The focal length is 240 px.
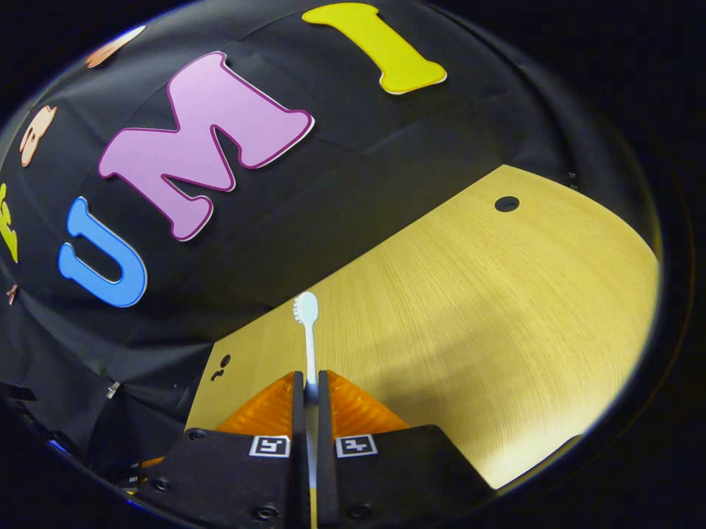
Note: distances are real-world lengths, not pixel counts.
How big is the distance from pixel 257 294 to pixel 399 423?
1.829ft

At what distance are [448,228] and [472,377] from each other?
0.321 m

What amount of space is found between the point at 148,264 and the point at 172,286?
0.310 feet

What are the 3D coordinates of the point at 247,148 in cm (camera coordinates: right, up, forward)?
(-16.3, 22.3, 31.9)

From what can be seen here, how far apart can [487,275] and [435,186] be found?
0.860 ft

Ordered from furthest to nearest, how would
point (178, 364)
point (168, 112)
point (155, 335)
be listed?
point (178, 364), point (155, 335), point (168, 112)

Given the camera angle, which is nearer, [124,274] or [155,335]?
[124,274]

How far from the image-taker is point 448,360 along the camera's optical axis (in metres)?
0.258

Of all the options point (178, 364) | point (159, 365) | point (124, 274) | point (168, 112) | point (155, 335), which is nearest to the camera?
point (168, 112)

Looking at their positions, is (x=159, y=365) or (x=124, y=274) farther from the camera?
(x=159, y=365)

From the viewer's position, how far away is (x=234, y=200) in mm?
377

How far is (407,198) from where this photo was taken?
0.477 m

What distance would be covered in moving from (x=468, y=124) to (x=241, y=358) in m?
0.852

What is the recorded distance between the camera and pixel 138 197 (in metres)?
0.293

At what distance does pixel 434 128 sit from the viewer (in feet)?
1.228

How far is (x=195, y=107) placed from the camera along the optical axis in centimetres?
23.5

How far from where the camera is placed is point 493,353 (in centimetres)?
22.4

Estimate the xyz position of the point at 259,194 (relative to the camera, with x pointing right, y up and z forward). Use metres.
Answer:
(-0.163, 0.146, 0.385)

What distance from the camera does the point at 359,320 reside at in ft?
1.354

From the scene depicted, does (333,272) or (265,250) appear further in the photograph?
(333,272)

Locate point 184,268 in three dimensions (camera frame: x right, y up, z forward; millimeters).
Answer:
(-379, -8, 441)

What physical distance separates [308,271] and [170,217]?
0.342 meters

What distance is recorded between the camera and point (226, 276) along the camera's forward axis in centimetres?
49.5
